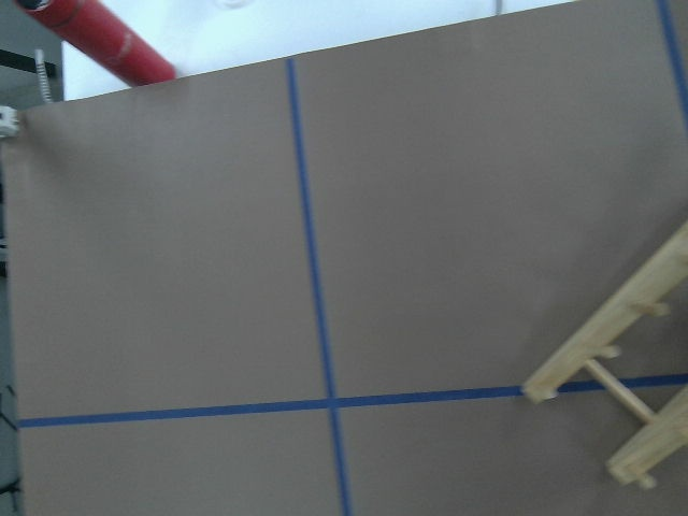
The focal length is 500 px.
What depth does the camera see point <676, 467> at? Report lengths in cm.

Around 45.5cm.

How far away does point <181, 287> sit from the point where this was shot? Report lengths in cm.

About 56.2cm from the camera.

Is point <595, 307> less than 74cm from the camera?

Yes

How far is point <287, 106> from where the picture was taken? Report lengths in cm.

56.5cm, roughly.

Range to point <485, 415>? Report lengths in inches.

It's about 19.3in away.

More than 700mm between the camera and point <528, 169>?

No

